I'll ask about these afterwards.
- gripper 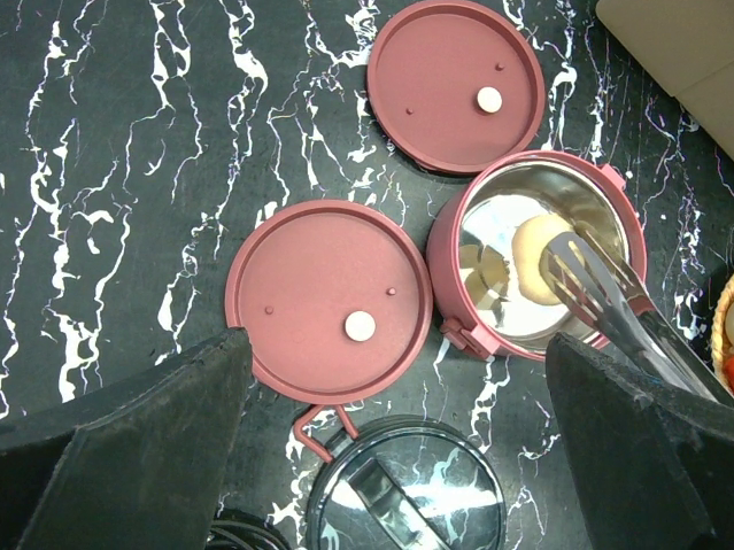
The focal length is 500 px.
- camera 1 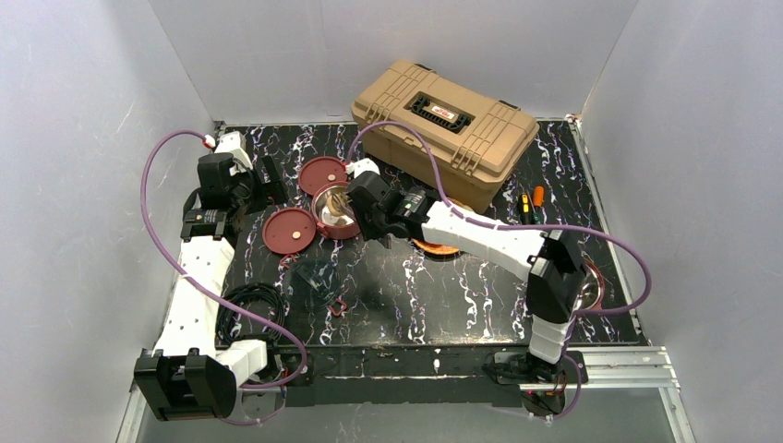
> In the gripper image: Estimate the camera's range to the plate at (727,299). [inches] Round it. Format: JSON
{"result_in": 15}
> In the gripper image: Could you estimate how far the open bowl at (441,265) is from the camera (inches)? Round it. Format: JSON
{"result_in": 13}
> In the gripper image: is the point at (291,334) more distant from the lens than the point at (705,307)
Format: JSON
{"result": false}
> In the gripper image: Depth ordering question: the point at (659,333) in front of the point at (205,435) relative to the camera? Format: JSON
{"result": false}
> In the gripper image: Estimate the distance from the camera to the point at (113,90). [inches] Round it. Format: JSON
{"result_in": 14}
